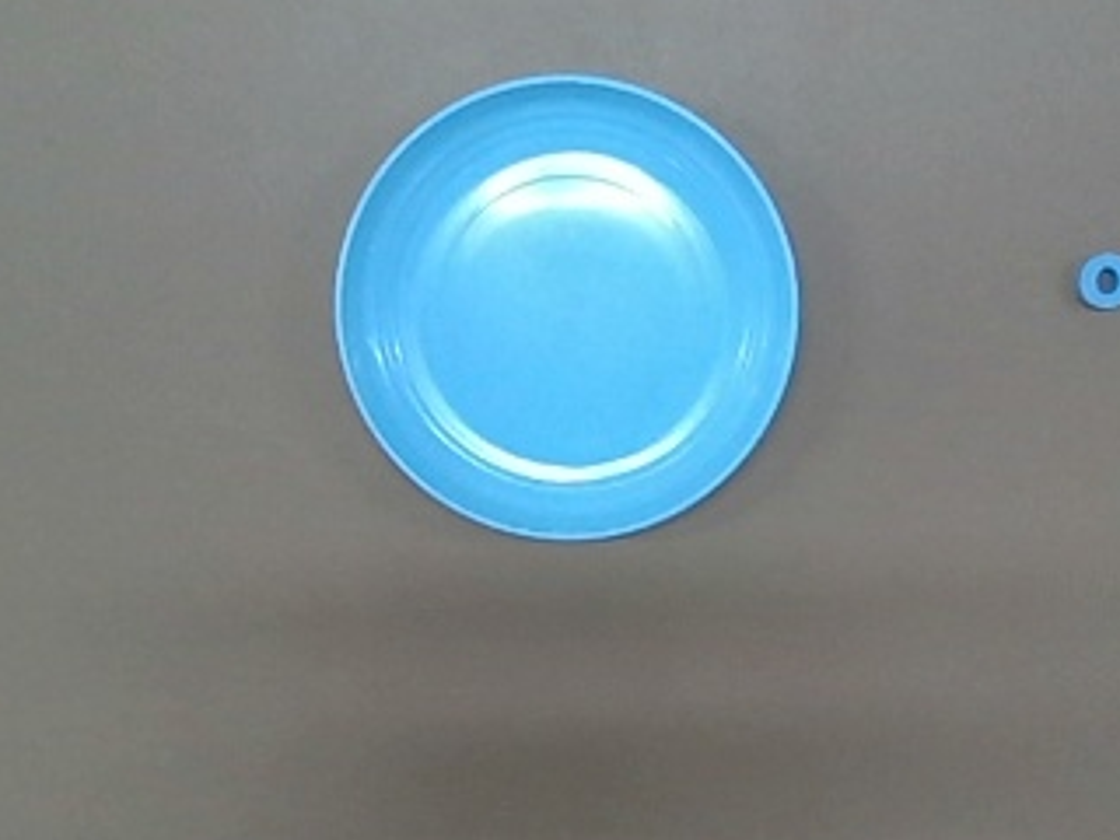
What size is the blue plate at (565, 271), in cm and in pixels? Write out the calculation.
Actual size ≈ 19.5 cm
Opposite edges: (567, 78), (567, 537)
Size in the image = 537 − 78 = 459 px
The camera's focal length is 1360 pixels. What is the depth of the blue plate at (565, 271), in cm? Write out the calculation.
Depth = focal length × actual size ÷ size in the image = 1360 × 19.5 ÷ 459 = 57.8 cm
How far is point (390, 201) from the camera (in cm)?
57.5
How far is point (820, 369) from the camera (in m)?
0.605
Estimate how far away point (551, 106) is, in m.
0.573
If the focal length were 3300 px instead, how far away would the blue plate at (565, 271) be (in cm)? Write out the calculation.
Depth = focal length × actual size ÷ size in the image = 3300 × 19.5 ÷ 459 = 140.2 cm
